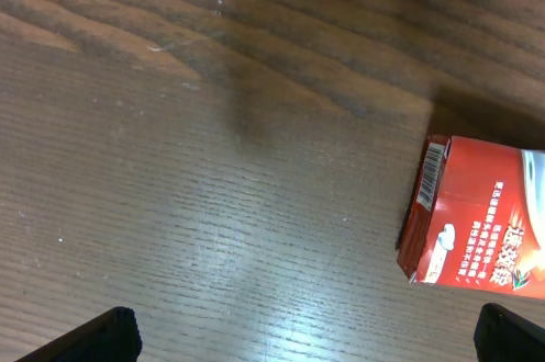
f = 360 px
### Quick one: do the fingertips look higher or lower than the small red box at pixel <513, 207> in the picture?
lower

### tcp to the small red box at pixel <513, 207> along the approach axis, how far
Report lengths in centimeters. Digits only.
7.0

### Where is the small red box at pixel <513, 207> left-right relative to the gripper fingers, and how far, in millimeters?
97 right

